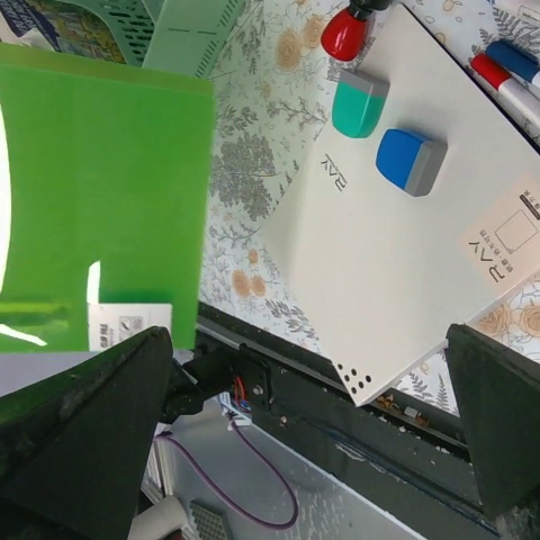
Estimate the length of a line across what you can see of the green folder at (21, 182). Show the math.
Physical size ~ 24.1 cm
Opposite edges: (21, 47), (21, 351)
Apparent size = 351 - 47 = 304 px
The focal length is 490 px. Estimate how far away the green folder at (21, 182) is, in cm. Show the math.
Distance = focal length * physical size / apparent size = 490 * 24.1 / 304 = 38.8 cm
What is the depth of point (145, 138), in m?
0.374
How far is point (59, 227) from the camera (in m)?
0.387
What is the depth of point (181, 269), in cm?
42.6
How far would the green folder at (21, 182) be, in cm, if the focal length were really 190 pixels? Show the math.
Distance = focal length * physical size / apparent size = 190 * 24.1 / 304 = 15.1 cm
